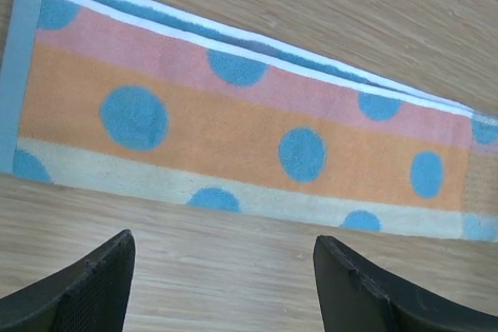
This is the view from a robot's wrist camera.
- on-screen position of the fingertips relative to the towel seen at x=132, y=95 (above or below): below
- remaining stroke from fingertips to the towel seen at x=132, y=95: 0.152 m
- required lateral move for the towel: left
